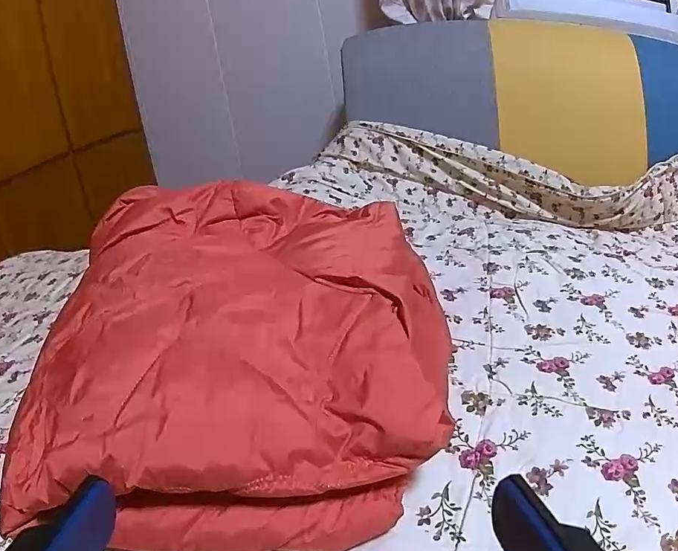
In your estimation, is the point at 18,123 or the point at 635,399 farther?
the point at 18,123

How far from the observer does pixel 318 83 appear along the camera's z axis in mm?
1437

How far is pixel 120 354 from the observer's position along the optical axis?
21.5 centimetres

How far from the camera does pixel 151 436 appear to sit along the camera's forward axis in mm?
180

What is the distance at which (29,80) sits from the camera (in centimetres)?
115.1

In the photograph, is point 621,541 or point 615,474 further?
point 615,474

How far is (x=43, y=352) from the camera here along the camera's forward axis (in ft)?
0.847

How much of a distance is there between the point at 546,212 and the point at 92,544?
3.458 feet

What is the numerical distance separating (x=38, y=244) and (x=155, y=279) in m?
1.305

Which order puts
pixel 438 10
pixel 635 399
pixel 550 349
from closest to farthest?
pixel 635 399 → pixel 550 349 → pixel 438 10

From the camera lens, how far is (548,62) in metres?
0.938

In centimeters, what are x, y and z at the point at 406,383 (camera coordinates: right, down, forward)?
(3.3, 5.2, 21.7)

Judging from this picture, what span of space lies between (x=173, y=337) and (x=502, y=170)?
918mm

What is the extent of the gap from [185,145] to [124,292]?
160.9cm

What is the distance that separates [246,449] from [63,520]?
117 mm

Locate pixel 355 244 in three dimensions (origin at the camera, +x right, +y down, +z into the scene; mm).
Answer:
(11, -21, 305)

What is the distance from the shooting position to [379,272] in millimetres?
280

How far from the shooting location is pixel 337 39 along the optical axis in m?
1.347

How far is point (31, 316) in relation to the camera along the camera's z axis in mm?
519

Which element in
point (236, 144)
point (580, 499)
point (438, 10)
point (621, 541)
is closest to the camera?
point (621, 541)

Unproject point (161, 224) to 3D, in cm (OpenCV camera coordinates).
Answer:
(-14.6, -4.6, 36.2)

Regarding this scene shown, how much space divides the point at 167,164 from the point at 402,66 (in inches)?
43.99

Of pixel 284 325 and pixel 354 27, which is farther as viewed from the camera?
pixel 354 27
